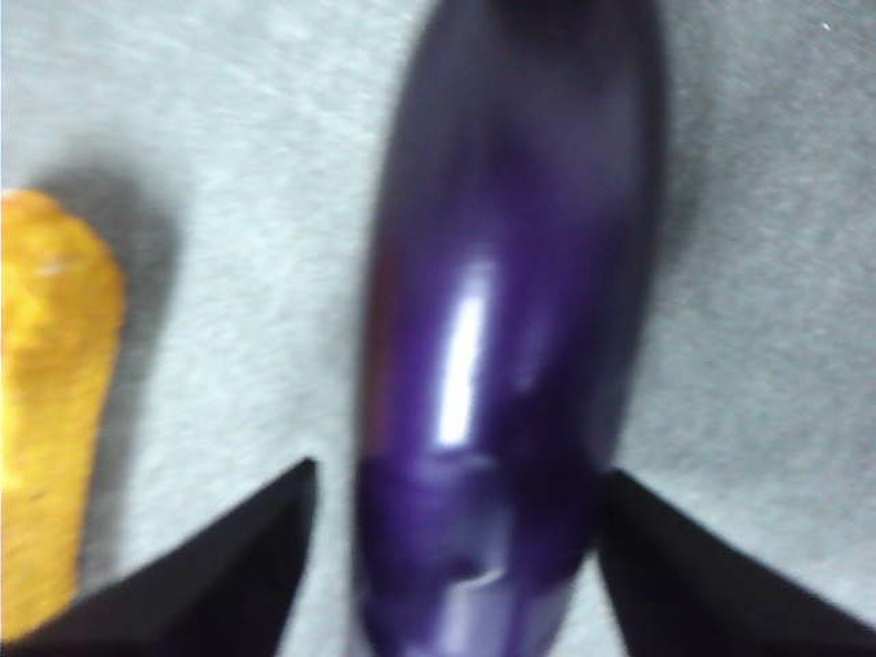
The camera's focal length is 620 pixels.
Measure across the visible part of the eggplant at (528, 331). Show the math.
Physical size ≈ 4.7 cm
Endpoints: (366, 311), (634, 345)
Apparent size = sqrt((634 - 366)^2 + (345 - 311)^2) = 270 px
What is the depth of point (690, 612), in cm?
7.6
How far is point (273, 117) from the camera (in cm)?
12.4
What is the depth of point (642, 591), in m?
0.089
